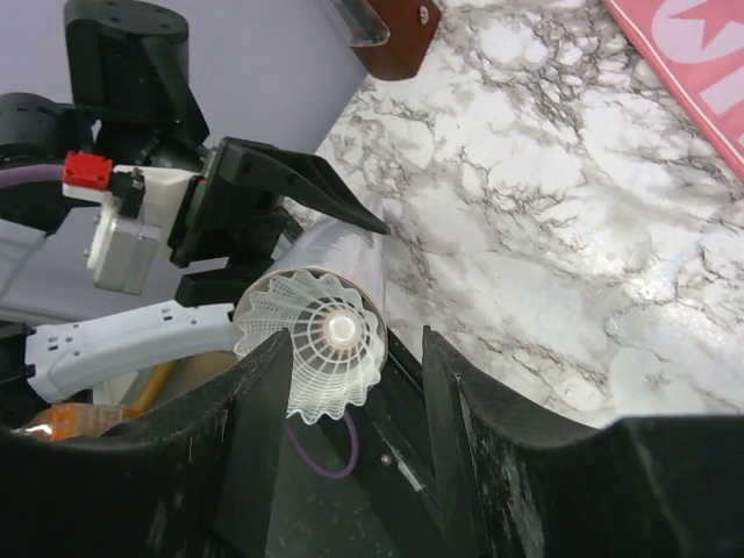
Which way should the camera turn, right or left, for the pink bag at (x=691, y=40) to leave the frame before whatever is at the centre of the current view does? Left
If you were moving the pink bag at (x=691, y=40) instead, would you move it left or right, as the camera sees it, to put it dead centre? Left
